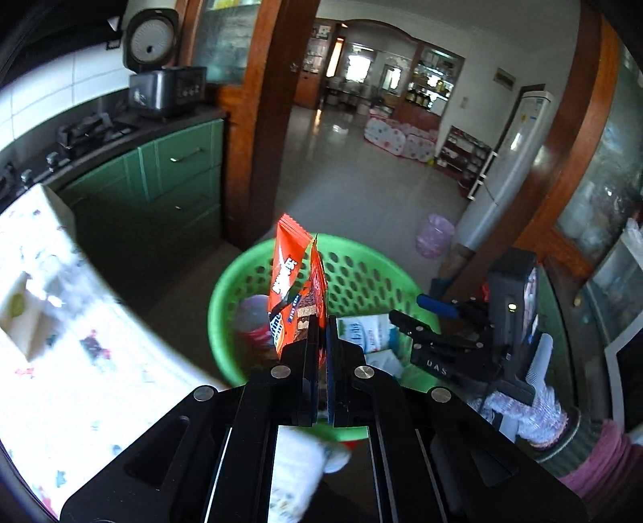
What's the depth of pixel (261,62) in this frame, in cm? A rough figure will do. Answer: 68 centimetres
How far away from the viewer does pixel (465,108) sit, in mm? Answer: 2930 millimetres
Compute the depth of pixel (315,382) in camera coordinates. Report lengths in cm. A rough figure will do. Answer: 8 centimetres
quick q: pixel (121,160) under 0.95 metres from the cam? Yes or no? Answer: yes
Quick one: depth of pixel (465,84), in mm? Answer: 2713 millimetres
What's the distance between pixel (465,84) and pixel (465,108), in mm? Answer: 428 millimetres
